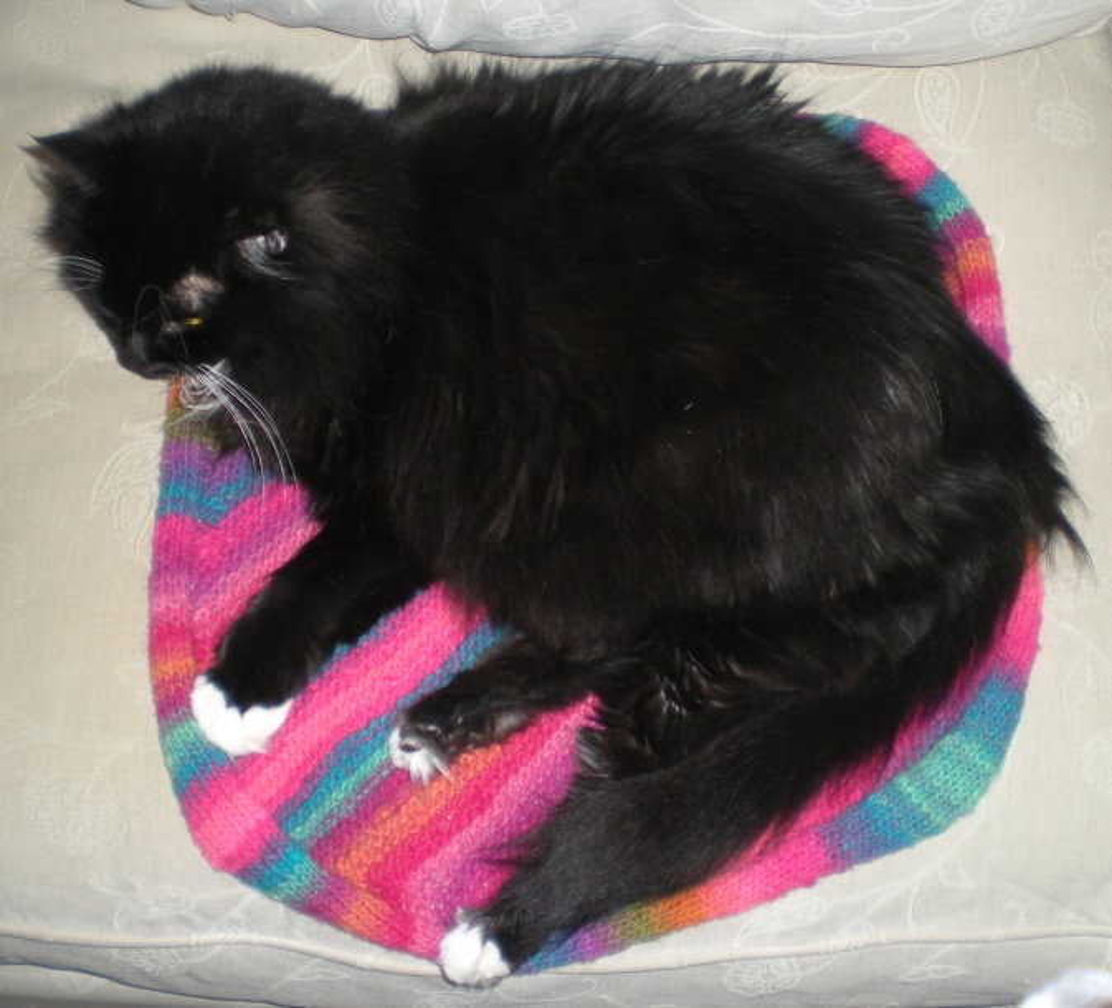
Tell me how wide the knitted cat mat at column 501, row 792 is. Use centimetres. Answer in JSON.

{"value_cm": 42.2}

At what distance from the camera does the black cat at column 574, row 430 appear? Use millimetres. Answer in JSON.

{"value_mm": 685}

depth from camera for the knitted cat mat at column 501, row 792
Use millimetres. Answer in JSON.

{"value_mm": 727}

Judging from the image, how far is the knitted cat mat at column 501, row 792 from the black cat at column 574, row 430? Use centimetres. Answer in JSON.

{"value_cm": 17.9}

